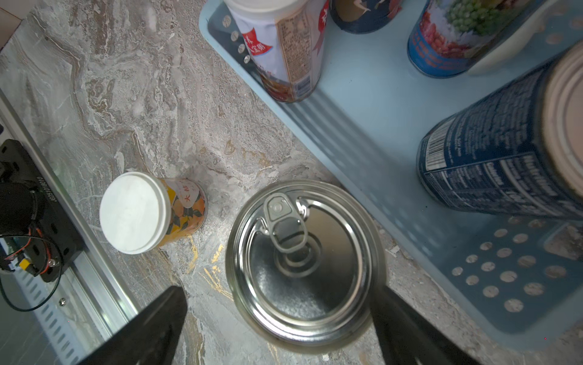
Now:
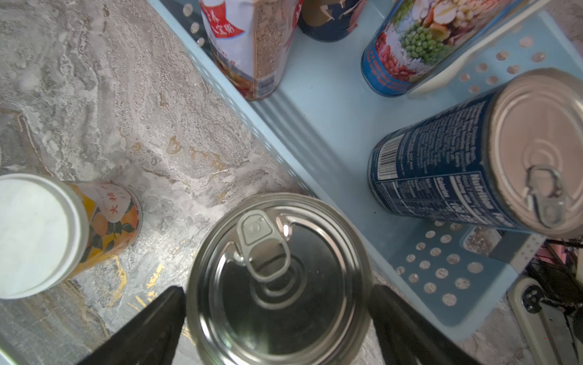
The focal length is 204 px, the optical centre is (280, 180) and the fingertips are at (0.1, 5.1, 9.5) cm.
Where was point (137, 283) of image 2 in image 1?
[205, 258]
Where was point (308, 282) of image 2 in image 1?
[324, 258]
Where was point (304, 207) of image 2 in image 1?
[321, 192]
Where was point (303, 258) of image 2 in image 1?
[320, 237]
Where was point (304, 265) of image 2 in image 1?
[321, 243]
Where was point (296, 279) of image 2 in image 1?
[313, 254]
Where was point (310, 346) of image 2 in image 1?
[325, 314]
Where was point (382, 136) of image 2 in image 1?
[435, 123]
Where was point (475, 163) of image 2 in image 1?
[526, 143]
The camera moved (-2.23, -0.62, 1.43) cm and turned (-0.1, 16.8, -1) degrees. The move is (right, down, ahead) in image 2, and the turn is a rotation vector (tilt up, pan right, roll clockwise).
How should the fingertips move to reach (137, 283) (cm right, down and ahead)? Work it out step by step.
Same point in image 1: (205, 258)
Lens distortion: small
Without the rotation = (205, 258) rotated by (0.1, -16.8, 1) degrees = (125, 269)
Parallax in y = 269 - 283 = -14 px
Pixels from centre = 269 - 180 = 89 px
Depth = (focal length × move down - pixels from centre × move ahead) / parallax = (204 × (-0.62) - 89 × 1.43) / (-14) = (-126.48 - 127.27) / (-14) = -253.75 / (-14) = 18.1 cm
Right of the camera ≈ -12.7 cm
Down from the camera ≈ 8.6 cm
From the fingertips = (right, down, depth) - fingertips = (-12.7, 8.6, 18.1) - (0.1, 5.1, 9.5) = (-12.8, 3.5, 8.6) cm
Between the fingers? no
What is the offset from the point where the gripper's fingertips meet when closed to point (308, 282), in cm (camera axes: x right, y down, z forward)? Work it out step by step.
Same point in image 1: (324, 258)
Lens distortion: small
Without the rotation = (324, 258) rotated by (0.1, -16.8, 1) degrees = (262, 256)
Parallax in x = 262 - 308 = -46 px
Pixels from centre = 262 - 280 = -18 px
Depth = (focal length × move right - pixels from centre × move ahead) / parallax = (204 × (-2.23) - (-18) × 1.43) / (-46) = (-454.92 - (-25.74)) / (-46) = -429.18 / (-46) = 9.3 cm
Right of the camera ≈ 1.3 cm
Down from the camera ≈ 4.3 cm
From the fingertips = (right, down, depth) - fingertips = (1.3, 4.3, 9.3) - (0.1, 5.1, 9.5) = (1.2, -0.8, -0.2) cm
Between the fingers? yes
